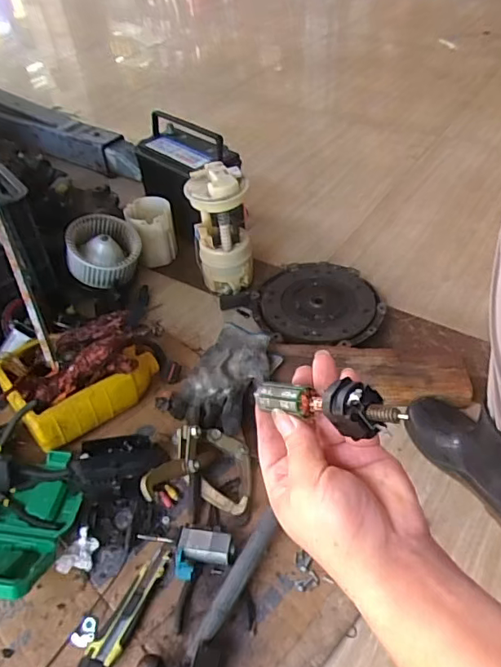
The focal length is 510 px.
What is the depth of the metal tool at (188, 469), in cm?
72.9
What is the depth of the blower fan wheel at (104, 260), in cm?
106.5
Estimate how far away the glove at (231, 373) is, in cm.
84.0
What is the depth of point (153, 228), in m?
1.119
